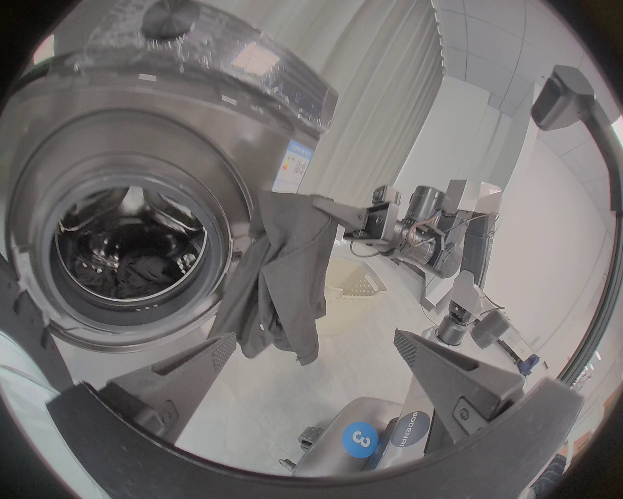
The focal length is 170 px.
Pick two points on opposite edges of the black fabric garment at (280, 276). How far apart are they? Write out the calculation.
Actual size: about 13.8 cm
Edges: (236, 268), (324, 285)
Size in the image = sqrt((324 - 236)^2 + (285 - 268)^2) = 90 px
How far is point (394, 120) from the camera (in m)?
1.138
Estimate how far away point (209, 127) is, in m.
0.155
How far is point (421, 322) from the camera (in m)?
1.263
